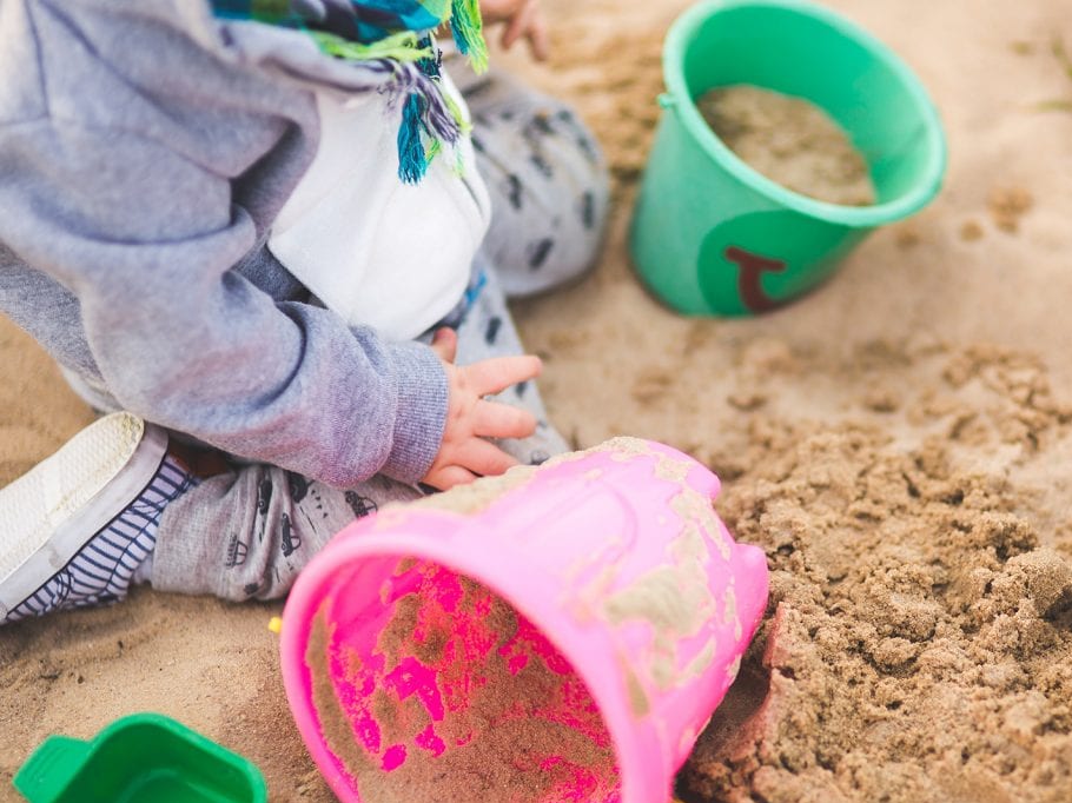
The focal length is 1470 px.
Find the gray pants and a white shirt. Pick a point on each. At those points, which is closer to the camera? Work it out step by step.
Gray pants: at (511, 261), depth ≈ 91.1 cm
White shirt: at (382, 221), depth ≈ 74.8 cm
Compare the depths: 74.8 < 91.1
Answer: white shirt
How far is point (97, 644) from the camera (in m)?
0.772
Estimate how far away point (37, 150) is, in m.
0.625
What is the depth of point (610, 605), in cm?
62.8
